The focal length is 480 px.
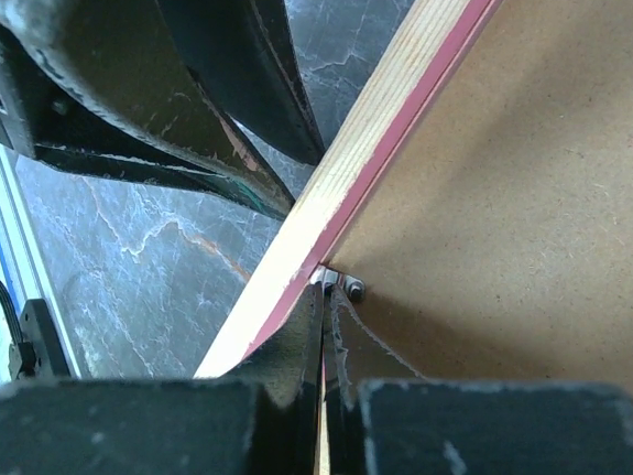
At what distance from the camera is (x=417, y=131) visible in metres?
0.135

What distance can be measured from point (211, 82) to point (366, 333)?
9.1 centimetres

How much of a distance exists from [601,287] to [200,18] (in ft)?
0.373

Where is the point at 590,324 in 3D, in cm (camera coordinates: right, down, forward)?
(6.2, 2.0, 10.4)

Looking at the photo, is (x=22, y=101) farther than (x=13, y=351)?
No

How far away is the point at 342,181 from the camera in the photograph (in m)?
0.141

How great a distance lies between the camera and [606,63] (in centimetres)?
10.4

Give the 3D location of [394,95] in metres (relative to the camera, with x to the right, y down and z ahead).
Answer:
(0.021, -0.039, 0.129)

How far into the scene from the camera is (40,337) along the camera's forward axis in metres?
0.335

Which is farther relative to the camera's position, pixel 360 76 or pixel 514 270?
pixel 360 76

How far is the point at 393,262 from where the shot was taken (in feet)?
0.459

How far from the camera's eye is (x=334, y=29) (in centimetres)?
17.0

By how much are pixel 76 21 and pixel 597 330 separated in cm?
11.3

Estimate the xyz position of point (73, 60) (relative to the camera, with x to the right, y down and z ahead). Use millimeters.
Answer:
(-33, -24, 65)

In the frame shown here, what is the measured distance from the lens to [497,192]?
0.391 feet

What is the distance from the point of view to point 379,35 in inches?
6.19

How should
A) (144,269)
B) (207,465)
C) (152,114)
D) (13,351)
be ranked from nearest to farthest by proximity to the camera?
(207,465) → (152,114) → (144,269) → (13,351)

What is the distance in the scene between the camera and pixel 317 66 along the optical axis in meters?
0.175

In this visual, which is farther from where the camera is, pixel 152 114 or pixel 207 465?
pixel 152 114

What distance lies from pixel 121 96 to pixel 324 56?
0.109 m

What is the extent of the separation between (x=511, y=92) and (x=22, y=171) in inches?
15.97

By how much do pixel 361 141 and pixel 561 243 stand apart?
59 mm

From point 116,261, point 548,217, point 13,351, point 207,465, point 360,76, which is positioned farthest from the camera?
point 13,351
